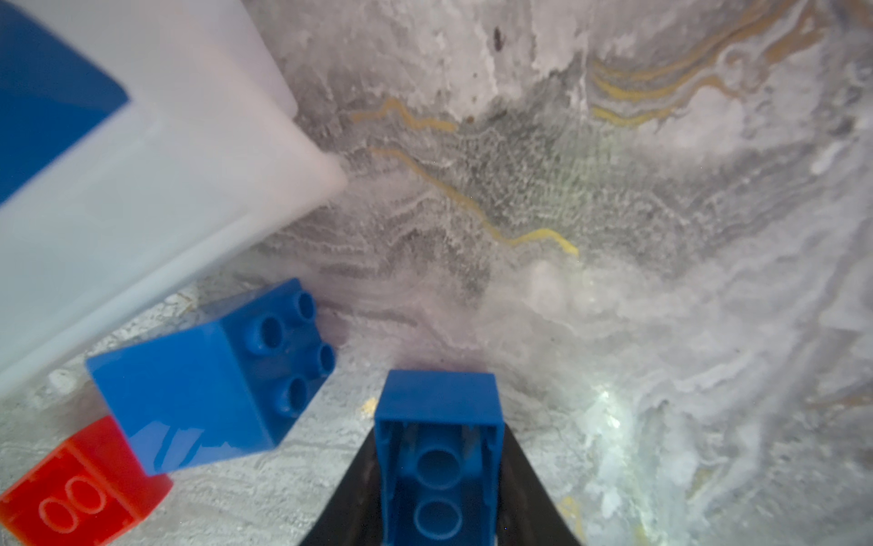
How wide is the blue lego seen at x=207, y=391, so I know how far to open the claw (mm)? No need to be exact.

31

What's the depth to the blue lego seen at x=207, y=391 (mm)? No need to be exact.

69

